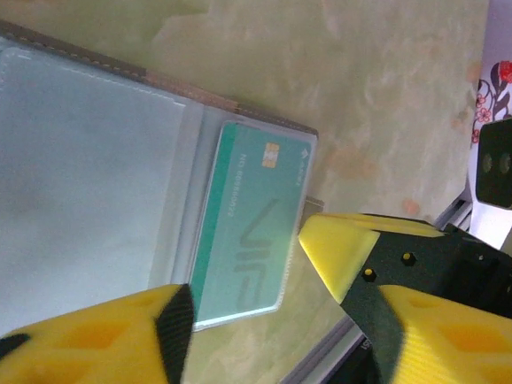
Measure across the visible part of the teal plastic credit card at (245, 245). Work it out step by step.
True size ≈ 9.3 cm
Opposite edges: (230, 321), (269, 130)
Size in pixels = √((269 - 230)² + (321 - 130)²) = 195 px
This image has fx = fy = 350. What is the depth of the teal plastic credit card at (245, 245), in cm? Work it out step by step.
Depth = focal length × true size / size in pixels = 350 × 9.3 / 195 = 16.7 cm
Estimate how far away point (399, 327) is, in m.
0.073
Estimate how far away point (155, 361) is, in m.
0.068
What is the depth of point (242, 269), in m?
0.161
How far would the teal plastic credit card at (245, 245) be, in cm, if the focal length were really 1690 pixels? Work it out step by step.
Depth = focal length × true size / size in pixels = 1690 × 9.3 / 195 = 80.6 cm
